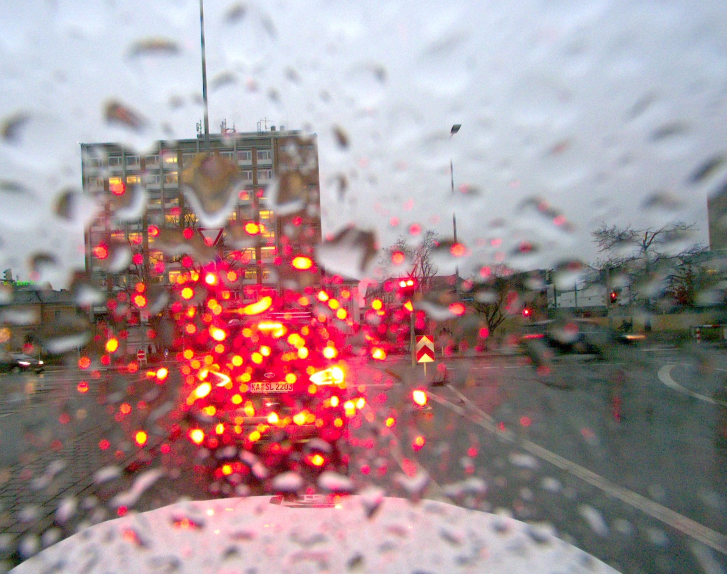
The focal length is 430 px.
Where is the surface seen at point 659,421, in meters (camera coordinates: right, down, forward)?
(4.60, 2.14, 7.47)

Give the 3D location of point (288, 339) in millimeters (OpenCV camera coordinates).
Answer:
(-859, 578, 4743)

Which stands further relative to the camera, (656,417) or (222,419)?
(656,417)

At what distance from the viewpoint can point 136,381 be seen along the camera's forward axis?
26.2 metres

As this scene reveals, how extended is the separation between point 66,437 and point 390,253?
12.0 m

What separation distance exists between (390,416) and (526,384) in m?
3.67

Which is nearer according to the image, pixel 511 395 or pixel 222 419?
pixel 222 419

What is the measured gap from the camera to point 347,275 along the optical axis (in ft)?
52.7

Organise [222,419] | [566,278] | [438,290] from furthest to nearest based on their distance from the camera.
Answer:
[566,278] → [438,290] → [222,419]

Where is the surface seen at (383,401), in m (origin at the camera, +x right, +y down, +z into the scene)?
(0.50, 3.26, 12.42)

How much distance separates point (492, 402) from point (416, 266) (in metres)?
5.74

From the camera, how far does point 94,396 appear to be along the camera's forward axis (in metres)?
24.8

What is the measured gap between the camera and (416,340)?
41.8ft

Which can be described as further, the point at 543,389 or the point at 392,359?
the point at 392,359

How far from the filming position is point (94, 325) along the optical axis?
2373 inches

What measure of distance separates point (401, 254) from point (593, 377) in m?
6.97

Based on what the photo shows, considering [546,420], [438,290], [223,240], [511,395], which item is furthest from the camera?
[438,290]

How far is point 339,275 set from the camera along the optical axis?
16.0 meters

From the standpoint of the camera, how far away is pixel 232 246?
12541mm

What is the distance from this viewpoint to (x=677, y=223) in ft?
161

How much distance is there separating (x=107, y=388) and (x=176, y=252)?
61.7 feet

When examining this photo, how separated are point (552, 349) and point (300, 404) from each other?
1651 centimetres

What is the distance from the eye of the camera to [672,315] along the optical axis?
6070cm
